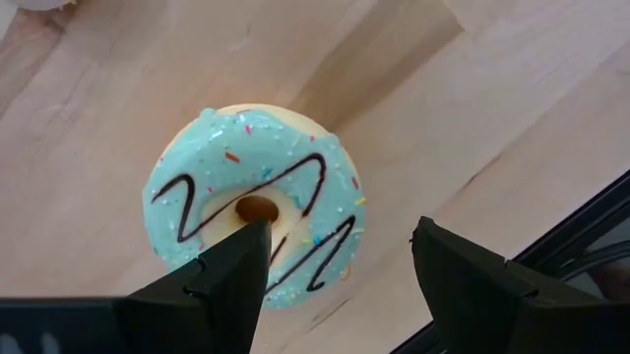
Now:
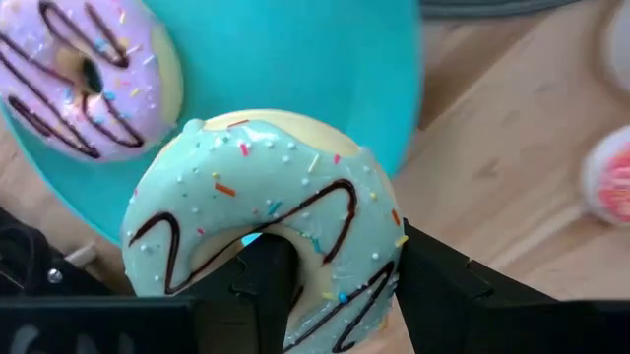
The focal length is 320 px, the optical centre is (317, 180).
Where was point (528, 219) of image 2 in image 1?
out of view
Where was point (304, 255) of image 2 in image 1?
moved
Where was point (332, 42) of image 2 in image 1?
out of view
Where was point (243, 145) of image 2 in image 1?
moved
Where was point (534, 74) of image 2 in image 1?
out of view
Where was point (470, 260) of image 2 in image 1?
on the gripper
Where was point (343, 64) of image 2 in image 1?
out of view
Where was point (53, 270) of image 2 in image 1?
out of view
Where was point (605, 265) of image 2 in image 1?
[104, 90]
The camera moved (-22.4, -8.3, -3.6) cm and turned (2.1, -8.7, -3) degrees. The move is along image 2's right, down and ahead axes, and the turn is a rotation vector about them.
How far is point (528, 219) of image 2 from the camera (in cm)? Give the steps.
In image 1: out of view, so can't triangulate
Estimated depth ≈ 17.2 cm
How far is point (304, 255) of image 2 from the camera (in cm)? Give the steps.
In image 1: it moved, so can't triangulate
Estimated depth ≈ 8.4 cm
